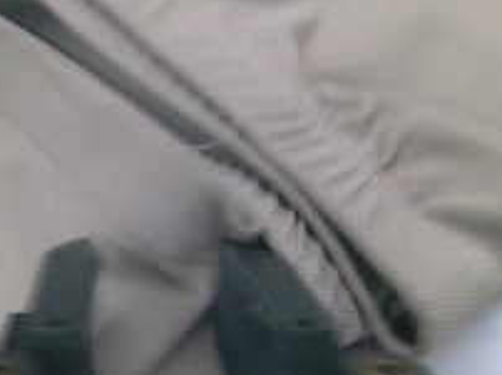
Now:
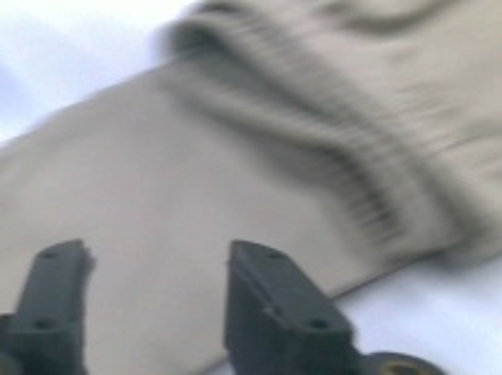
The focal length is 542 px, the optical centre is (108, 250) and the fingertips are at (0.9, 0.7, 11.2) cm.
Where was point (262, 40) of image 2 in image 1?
[103, 17]
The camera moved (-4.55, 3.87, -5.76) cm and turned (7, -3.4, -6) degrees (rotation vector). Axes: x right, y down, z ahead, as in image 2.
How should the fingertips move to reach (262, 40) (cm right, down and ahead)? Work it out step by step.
In image 1: (103, 17)
Lens distortion: small
Corrected for the turn = (103, 17) rotated by (-7, 3.4, 6) degrees = (155, 94)
Parallax in x = 155 - 262 = -107 px
Pixels from centre = 155 - 108 = 47 px
Depth = (focal length * move right - pixels from centre * move ahead) / parallax = (542 * (-4.55) - 47 * (-5.76)) / (-107) = (-2466.1 - (-270.72)) / (-107) = -2195.38 / (-107) = 20.5 cm
Right of the camera = (x - centre x) * depth / focal length = (262 - 108) * 20.5 / 542 = 5.8 cm
Down from the camera = (y - centre y) * depth / focal length = (40 - 250) * 20.5 / 542 = -7.9 cm
Offset = (right, down, depth) - fingertips = (5.8, -7.9, 20.5) - (0.9, 0.7, 11.2) = (4.9, -8.6, 9.3) cm
Between the fingers? no
